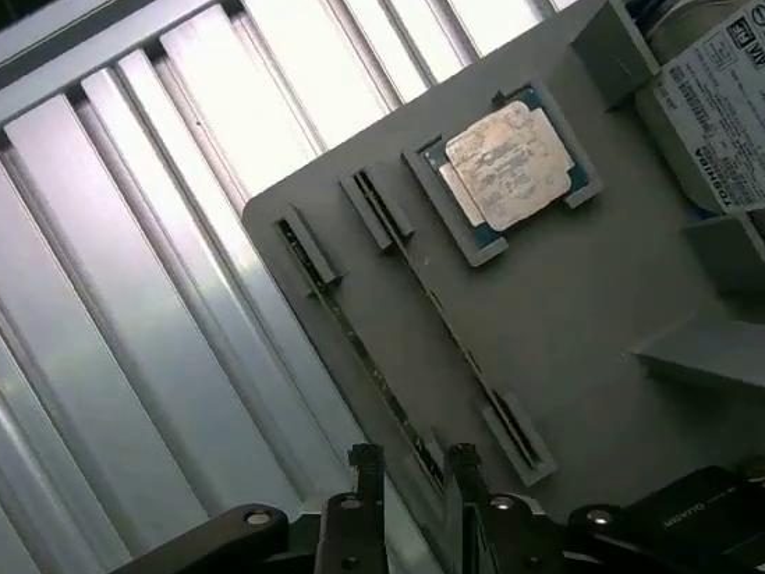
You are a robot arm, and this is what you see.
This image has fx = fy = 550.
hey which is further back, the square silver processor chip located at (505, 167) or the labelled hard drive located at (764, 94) The square silver processor chip.
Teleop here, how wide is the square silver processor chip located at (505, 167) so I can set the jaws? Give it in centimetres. About 4.4 cm.
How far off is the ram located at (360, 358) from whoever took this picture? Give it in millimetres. About 240 mm.
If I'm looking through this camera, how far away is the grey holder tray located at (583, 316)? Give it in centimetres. About 23.8 cm.
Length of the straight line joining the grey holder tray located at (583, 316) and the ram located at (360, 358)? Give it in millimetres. About 99 mm.
